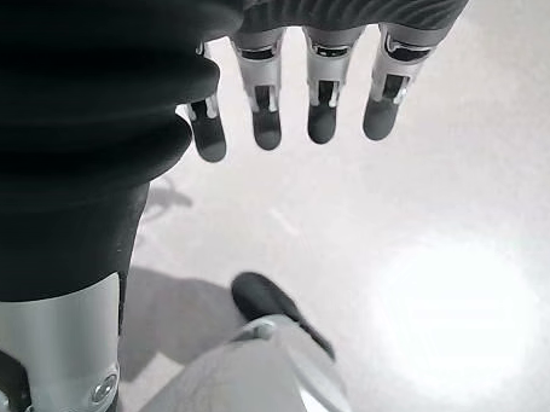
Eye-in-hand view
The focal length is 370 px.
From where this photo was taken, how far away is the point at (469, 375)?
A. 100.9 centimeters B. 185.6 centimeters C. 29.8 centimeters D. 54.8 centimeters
D. 54.8 centimeters
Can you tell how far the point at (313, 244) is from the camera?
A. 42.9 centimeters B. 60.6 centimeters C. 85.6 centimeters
B. 60.6 centimeters
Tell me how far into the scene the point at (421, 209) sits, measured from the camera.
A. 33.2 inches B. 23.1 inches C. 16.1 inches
B. 23.1 inches
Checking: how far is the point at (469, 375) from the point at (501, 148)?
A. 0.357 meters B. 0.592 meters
A. 0.357 meters
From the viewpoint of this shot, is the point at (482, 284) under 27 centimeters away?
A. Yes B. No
B. No
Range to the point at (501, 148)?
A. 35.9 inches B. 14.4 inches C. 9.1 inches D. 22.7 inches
D. 22.7 inches
